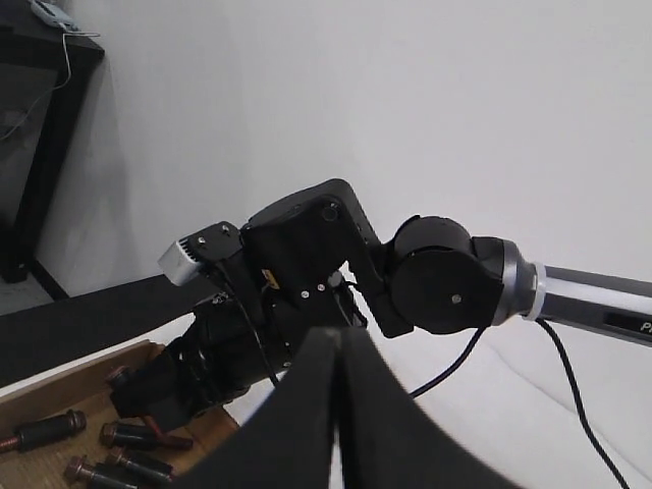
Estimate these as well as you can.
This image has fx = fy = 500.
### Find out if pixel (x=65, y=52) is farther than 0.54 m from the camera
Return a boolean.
True

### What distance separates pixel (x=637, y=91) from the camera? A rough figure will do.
0.62 m

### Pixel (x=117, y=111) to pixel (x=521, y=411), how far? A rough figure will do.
1.04 m

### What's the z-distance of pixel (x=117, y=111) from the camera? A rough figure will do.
1.19 m

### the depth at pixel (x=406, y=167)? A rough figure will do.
0.82 m

